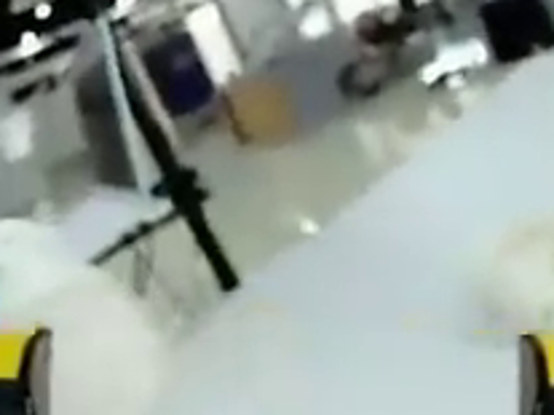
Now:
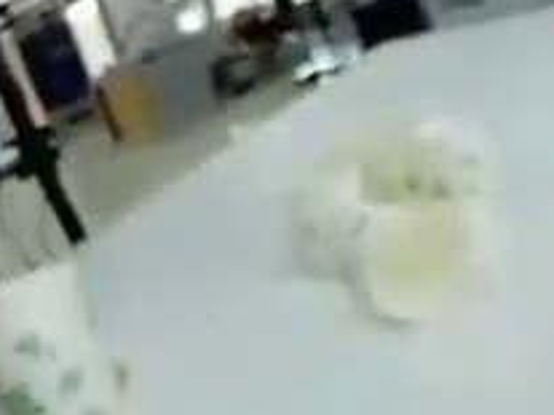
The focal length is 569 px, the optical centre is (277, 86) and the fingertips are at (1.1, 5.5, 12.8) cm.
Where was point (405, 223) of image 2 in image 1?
out of view
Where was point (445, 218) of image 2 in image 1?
out of view
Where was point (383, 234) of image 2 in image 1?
out of view
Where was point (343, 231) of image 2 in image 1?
[536, 314]
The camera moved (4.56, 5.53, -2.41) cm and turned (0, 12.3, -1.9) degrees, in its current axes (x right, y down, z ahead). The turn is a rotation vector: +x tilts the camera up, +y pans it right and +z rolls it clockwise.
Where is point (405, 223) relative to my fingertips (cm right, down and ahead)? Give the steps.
Match in image 1: out of view, so can't triangulate
Estimated depth ≈ 35.0 cm
Right of the camera ≈ 8.2 cm
Down from the camera ≈ 8.8 cm
Offset = (right, down, depth) − fingertips = (8.2, 8.8, 35.0) − (1.1, 5.5, 12.8) = (7.1, 3.3, 22.2) cm
Would the fingertips close on that exact spot? no
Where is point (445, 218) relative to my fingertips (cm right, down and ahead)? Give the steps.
Match in image 1: out of view, so can't triangulate
Estimated depth ≈ 36.0 cm
Right of the camera ≈ 11.2 cm
Down from the camera ≈ 8.8 cm
Offset = (right, down, depth) − fingertips = (11.2, 8.8, 36.0) − (1.1, 5.5, 12.8) = (10.1, 3.3, 23.2) cm
Would the fingertips close on that exact spot? no
